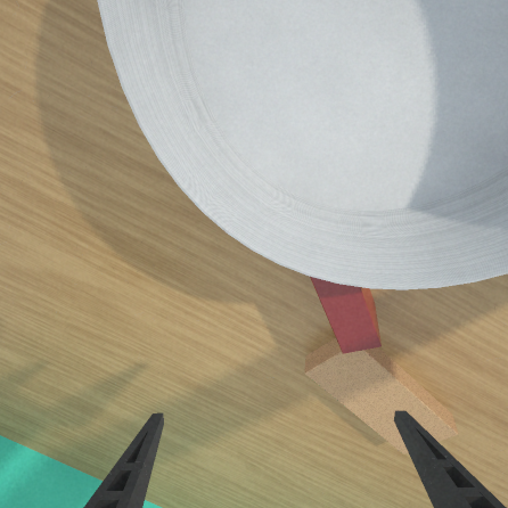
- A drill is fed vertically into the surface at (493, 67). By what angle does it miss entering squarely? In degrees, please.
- 0°.
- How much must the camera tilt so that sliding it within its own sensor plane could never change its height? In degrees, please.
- 31°.
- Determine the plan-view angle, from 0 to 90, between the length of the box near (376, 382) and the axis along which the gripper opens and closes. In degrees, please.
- 43°.
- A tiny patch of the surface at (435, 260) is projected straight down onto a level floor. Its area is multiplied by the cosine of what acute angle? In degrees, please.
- 90°.
